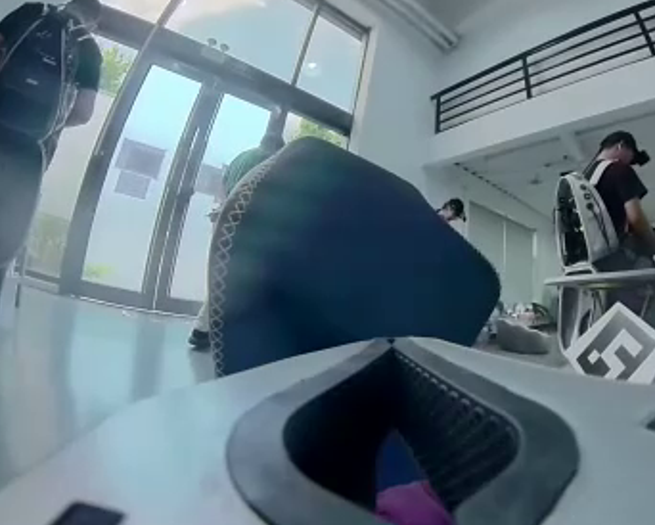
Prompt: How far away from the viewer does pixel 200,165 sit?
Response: Its depth is about 273.1 centimeters.

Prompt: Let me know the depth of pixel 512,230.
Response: I'd say 555.8 centimeters.

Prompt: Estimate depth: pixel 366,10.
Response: That's 317.8 centimeters.

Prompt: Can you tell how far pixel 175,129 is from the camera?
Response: The depth is 256.5 centimeters.

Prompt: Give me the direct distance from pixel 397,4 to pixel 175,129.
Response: Approximately 359.4 centimeters.

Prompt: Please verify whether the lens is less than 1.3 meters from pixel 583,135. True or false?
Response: false

